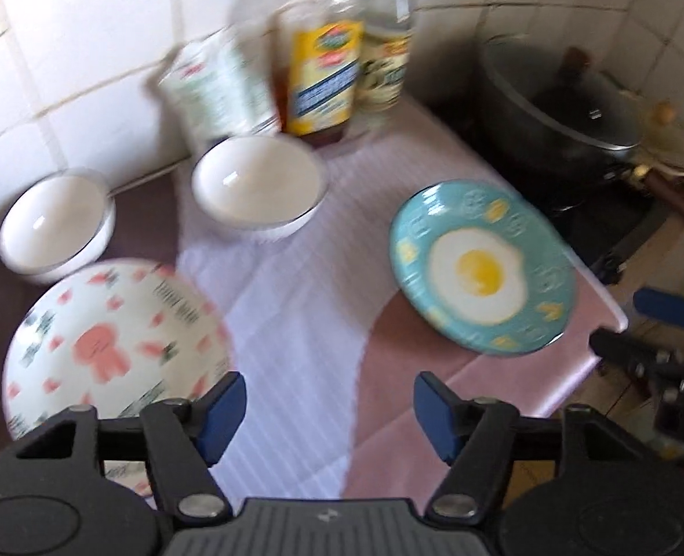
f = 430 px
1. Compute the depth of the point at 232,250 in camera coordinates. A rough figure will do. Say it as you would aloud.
forty-one centimetres
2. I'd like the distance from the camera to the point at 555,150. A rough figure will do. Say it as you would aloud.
forty-five centimetres
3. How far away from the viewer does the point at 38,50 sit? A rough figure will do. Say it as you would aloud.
twenty-six centimetres
